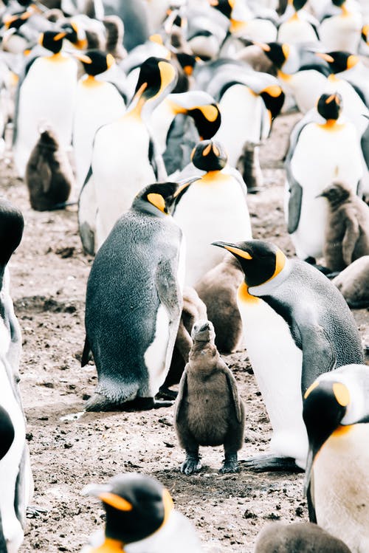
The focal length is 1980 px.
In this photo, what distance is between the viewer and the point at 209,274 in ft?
39.1

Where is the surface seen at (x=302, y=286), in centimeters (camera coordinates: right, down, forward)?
(53, 5, 888)

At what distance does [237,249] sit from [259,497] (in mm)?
1268

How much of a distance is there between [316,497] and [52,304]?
6349 mm

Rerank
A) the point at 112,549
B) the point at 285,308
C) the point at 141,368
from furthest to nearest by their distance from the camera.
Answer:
the point at 141,368
the point at 285,308
the point at 112,549

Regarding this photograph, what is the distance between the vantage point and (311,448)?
7.00 metres

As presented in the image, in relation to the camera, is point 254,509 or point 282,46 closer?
point 254,509

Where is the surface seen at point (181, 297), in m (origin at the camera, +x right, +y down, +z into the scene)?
(-0.01, 0.11, 10.48)

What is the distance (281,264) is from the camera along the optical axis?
8.86 metres

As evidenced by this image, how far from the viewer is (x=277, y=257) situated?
8.83 meters

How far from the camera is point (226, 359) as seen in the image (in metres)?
11.5

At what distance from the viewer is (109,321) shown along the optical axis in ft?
34.2

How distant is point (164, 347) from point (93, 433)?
0.91m

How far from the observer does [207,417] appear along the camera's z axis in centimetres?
851

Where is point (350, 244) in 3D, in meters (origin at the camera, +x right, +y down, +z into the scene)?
(1.13, -0.22, 13.56)

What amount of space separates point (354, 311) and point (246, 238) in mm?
1088

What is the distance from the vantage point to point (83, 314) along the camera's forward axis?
42.8 ft

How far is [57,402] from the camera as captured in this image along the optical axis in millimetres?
10404

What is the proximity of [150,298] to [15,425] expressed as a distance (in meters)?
3.36

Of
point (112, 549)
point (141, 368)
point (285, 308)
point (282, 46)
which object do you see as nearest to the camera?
point (112, 549)

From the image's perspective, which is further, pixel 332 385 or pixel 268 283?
pixel 268 283

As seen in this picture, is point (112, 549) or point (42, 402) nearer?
point (112, 549)

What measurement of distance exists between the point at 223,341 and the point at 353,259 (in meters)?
2.33
